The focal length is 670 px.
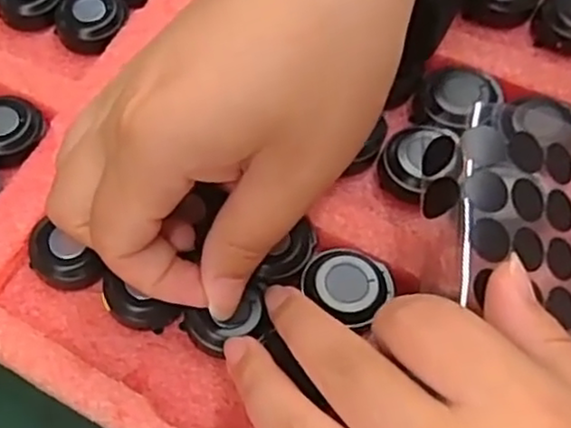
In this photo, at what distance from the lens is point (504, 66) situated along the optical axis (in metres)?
0.30

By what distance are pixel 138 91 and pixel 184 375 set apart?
9.8cm

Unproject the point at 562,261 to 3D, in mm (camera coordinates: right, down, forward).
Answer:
(85, 17, 234)

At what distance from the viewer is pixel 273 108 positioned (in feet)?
0.59

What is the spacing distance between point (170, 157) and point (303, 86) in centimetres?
3.9

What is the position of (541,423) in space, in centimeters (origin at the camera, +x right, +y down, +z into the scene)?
(5.5, 4.7, 15.7)

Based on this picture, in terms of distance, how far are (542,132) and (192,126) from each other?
15.7 cm

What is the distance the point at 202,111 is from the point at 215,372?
96 mm

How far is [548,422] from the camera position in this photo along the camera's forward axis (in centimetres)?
15.7

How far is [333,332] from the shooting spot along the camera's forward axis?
0.19 metres

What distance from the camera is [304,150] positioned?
0.19m

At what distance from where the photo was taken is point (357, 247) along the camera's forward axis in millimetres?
246

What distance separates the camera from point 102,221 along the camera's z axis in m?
0.20

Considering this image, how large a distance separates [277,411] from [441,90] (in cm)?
15.7

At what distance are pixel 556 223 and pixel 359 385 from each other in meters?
0.10

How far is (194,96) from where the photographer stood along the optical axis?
0.18 meters

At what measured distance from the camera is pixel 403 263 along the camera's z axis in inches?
9.61

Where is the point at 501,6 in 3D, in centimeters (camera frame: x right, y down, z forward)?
(8.6, -8.4, 31.8)
